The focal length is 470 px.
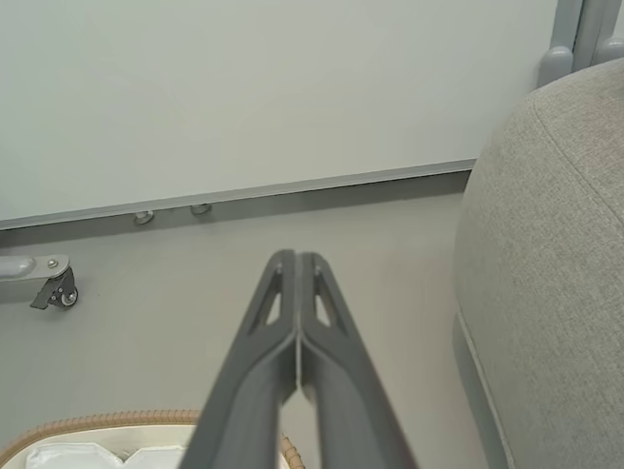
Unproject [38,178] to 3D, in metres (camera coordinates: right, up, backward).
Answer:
(-0.448, 0.092, -0.728)

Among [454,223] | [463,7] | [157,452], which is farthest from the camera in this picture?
[454,223]

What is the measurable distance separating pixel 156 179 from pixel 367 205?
35.3cm

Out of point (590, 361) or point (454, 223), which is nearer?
point (590, 361)

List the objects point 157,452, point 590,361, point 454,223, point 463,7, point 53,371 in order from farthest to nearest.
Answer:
point 454,223 > point 53,371 > point 463,7 > point 157,452 > point 590,361

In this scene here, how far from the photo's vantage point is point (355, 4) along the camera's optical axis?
567mm

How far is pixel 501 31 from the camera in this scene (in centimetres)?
59.6

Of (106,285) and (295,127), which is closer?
(295,127)

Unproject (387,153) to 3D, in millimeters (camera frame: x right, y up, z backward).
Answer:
(114, 123, -715)

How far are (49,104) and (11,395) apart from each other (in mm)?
416

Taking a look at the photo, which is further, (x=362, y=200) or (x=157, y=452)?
(x=362, y=200)

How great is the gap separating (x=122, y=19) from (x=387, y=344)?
53.1 cm

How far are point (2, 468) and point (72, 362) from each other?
0.265m

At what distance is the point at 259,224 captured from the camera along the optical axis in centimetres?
80.4

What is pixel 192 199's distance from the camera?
2.521 feet

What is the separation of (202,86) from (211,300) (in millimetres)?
312

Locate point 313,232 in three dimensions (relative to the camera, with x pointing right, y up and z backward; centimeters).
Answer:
(0.3, 0.3, -77.0)

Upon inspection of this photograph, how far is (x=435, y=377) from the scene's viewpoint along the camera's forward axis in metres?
0.558

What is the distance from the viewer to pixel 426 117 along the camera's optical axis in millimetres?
675

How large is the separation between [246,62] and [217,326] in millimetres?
367

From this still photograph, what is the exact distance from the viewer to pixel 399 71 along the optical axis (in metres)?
0.628

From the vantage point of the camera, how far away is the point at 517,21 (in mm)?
587

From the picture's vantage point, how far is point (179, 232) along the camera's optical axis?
823 millimetres
